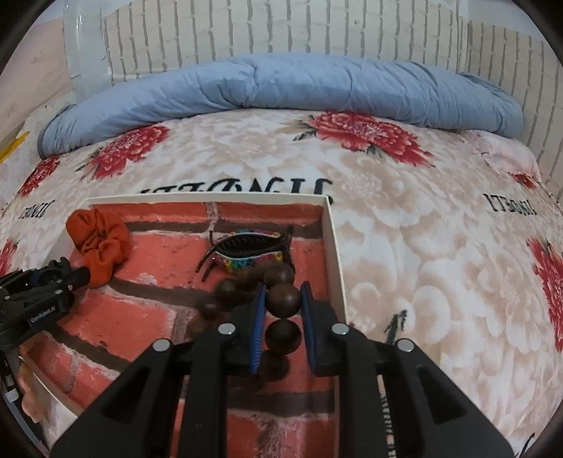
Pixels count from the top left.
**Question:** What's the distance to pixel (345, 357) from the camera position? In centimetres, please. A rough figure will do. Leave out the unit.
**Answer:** 6

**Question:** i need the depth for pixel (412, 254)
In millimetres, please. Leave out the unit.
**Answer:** 194

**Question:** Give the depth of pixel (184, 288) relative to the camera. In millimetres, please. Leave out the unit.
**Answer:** 172

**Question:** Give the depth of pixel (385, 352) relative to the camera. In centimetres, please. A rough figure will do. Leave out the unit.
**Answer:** 7

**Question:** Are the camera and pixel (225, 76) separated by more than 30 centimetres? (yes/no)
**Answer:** yes

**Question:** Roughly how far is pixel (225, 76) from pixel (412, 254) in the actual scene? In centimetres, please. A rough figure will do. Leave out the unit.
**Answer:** 56

